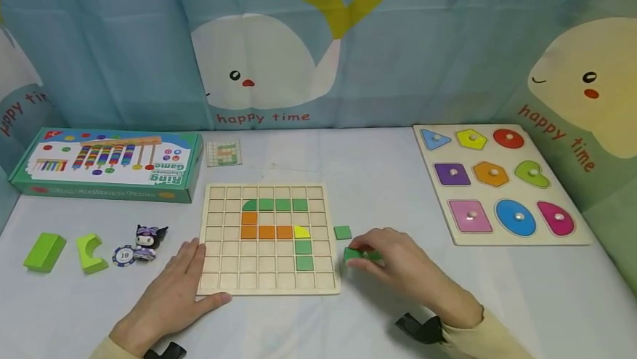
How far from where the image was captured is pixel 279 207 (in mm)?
607

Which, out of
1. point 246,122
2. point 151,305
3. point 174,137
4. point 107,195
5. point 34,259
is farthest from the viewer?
point 246,122

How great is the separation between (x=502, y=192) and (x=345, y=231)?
30.6cm

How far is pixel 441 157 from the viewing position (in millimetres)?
726

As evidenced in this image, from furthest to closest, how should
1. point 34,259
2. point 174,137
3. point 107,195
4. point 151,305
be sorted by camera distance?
point 174,137 > point 107,195 > point 34,259 > point 151,305

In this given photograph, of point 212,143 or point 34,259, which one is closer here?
point 34,259

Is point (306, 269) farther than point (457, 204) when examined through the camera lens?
No

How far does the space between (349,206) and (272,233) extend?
14.8 cm

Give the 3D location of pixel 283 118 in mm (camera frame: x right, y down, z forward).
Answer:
(-71, -137, 696)

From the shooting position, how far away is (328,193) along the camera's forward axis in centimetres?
63.8

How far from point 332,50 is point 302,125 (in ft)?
0.633

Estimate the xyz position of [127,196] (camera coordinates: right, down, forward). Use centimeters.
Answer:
(-33.4, 3.3, 56.0)

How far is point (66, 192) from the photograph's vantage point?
0.548 m

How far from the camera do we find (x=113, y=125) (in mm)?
654

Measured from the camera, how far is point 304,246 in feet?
1.860

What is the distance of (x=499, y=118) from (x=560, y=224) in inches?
11.07

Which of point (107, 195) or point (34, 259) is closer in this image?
point (34, 259)

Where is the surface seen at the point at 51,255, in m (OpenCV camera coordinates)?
(-0.418, 0.132, 0.483)

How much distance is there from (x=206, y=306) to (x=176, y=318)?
0.053 m

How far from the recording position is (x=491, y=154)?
2.446 ft

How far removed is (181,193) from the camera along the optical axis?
561 millimetres

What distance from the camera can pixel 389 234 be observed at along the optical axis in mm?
495

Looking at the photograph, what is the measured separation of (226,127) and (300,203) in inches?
9.61
